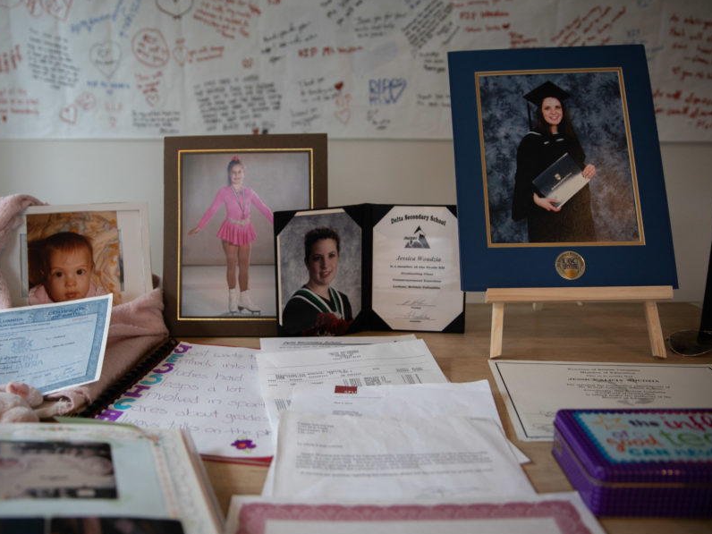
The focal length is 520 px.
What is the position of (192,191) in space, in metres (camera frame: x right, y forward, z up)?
(-0.33, 1.05, 0.15)

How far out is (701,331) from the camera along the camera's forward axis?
3.22ft

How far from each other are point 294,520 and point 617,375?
1.99ft

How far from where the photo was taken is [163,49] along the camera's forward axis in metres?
1.50

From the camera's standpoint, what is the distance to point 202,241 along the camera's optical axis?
104cm

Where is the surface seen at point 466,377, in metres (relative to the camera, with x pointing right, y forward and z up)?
(0.18, 0.86, -0.18)

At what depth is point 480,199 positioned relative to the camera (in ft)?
3.10

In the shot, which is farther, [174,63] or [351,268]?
[174,63]

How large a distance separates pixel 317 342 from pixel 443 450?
1.37 feet

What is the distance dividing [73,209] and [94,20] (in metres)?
0.80

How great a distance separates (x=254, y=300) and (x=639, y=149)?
0.78m

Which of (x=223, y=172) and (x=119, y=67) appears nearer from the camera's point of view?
(x=223, y=172)

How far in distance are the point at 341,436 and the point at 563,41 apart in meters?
1.33

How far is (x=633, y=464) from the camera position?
0.53 meters

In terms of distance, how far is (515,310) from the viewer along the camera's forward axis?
1261 mm

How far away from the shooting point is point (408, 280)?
3.49 feet

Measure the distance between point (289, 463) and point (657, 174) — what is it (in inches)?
32.4

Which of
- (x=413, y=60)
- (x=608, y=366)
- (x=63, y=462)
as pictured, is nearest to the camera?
(x=63, y=462)

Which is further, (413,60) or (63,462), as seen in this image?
(413,60)

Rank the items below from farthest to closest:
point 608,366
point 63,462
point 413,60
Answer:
point 413,60, point 608,366, point 63,462

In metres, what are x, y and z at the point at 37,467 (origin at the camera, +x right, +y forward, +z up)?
(-0.29, 0.47, -0.18)

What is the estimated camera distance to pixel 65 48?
150cm

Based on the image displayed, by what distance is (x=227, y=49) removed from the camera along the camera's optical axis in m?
1.50
